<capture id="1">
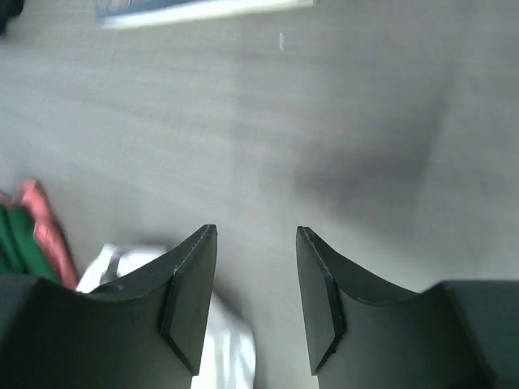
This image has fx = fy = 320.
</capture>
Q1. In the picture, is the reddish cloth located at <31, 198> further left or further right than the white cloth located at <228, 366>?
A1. Left.

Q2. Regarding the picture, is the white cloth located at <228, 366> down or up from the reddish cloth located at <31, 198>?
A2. Down.

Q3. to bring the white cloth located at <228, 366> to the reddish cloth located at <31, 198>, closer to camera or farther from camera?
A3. Farther.

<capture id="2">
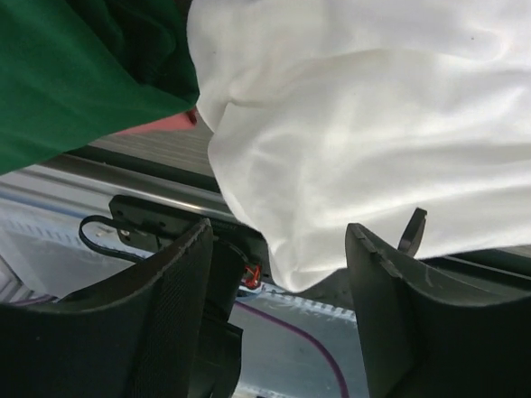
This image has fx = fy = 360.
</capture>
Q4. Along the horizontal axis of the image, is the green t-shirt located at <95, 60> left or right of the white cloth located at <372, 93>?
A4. Left.

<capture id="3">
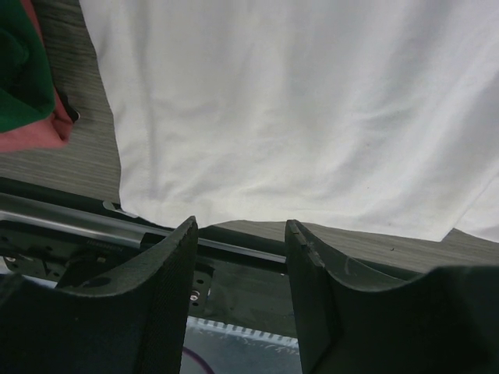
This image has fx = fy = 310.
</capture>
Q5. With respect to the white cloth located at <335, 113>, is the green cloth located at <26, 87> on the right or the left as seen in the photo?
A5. Left.

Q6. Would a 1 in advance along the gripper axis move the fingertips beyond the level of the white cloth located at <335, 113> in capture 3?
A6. No.

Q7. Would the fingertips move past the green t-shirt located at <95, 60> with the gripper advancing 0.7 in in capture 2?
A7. No.

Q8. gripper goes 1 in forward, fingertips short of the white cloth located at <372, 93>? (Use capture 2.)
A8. Yes.

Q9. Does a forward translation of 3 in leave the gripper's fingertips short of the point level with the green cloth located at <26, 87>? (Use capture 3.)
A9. No.

